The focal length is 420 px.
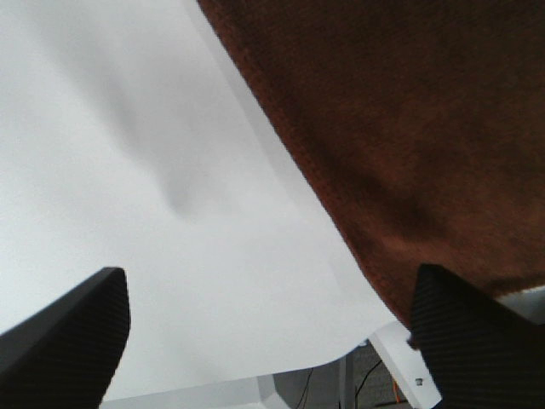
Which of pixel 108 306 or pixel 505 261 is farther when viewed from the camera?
pixel 505 261

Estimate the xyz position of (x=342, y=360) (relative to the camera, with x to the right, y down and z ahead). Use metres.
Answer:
(0.174, 0.422, 1.022)

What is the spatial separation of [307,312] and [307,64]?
11.3cm

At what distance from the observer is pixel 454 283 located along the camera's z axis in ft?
0.343

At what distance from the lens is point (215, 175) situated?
0.489ft

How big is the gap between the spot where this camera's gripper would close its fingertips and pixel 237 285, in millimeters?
66

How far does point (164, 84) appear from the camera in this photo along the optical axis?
0.131 meters

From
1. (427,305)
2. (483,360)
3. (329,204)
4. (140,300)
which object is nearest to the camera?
(483,360)

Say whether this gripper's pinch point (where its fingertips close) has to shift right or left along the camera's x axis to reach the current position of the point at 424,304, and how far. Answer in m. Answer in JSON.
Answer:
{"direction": "right", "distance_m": 0.041}

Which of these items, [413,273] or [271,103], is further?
[413,273]

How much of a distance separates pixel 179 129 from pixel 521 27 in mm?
101

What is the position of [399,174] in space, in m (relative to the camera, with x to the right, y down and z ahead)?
(0.041, -0.004, 0.134)

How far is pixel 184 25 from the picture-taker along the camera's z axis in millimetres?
118

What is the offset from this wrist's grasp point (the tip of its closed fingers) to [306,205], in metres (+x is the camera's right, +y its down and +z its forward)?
(0.013, -0.025, 0.030)

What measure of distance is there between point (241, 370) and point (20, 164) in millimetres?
145

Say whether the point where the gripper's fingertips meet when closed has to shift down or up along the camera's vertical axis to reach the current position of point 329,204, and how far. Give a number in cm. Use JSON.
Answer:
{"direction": "up", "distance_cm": 2.5}

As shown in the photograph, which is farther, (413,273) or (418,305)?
(413,273)

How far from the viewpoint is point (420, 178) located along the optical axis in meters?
0.134

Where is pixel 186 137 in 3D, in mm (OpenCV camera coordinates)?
(-28, -16, 142)

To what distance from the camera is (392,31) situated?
0.357 ft

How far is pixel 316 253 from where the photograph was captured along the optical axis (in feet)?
0.537

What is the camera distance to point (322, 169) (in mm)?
135

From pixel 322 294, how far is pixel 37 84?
13.2 centimetres

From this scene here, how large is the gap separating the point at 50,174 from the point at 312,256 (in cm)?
10.6

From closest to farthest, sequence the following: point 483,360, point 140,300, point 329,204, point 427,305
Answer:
point 483,360 → point 427,305 → point 329,204 → point 140,300

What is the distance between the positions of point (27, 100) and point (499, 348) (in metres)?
0.153

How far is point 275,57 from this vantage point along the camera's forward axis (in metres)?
0.118
